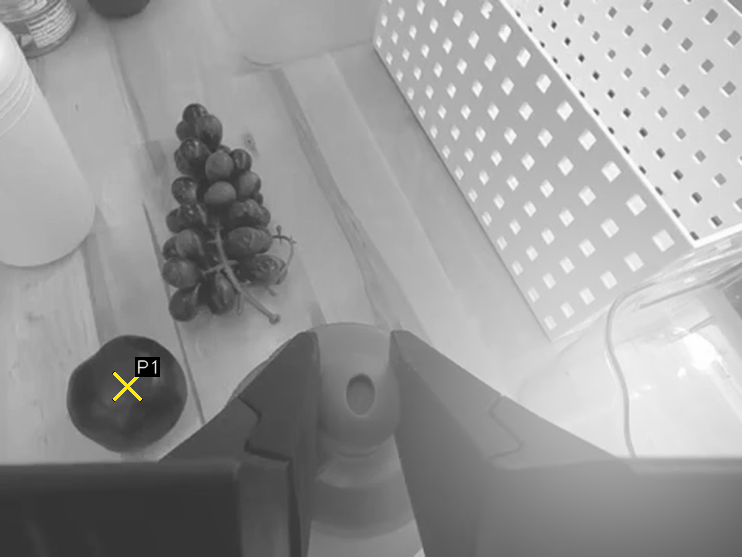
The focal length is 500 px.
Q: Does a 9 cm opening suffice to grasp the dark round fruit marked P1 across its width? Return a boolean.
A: True
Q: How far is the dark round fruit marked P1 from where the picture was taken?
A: About 23.5 cm.
